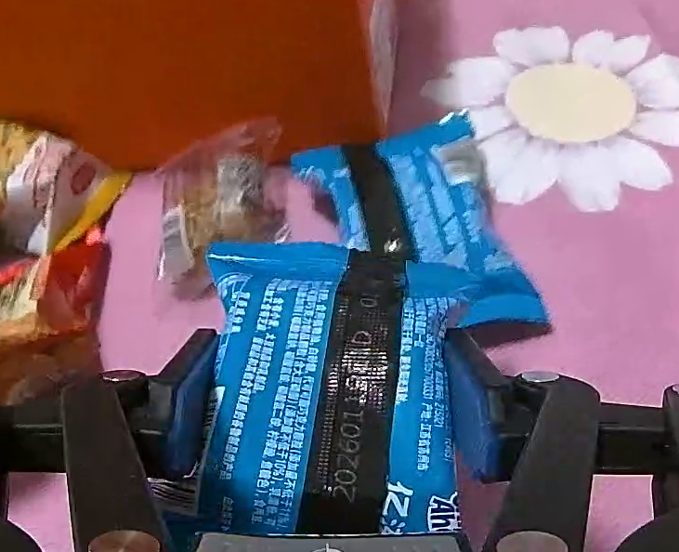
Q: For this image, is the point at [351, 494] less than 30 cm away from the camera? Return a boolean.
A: true
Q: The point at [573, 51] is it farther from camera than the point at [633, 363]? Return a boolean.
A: true
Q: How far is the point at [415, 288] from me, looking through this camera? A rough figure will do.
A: ~14 cm
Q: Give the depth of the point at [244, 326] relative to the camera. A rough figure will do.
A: ~13 cm
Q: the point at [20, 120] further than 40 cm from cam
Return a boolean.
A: false
